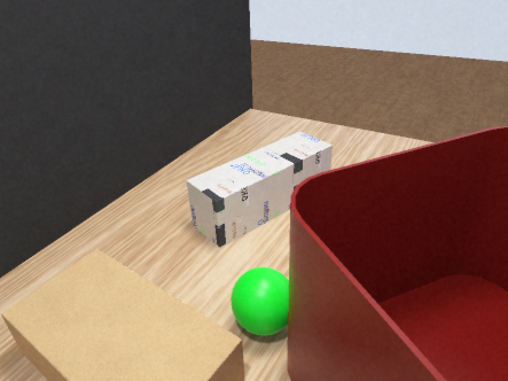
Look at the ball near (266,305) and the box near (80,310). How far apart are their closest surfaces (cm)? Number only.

3

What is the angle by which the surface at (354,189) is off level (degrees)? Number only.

90

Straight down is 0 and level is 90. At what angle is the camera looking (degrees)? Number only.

56

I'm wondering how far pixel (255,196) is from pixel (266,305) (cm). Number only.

18

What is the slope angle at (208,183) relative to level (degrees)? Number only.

0

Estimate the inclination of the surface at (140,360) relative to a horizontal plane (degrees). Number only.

0

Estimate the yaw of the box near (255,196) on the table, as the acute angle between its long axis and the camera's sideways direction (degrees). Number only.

40

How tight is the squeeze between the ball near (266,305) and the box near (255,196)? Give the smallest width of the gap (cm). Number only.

10

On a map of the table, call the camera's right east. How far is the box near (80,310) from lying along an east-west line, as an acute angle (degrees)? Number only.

35

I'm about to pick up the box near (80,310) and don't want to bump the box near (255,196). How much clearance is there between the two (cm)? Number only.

13

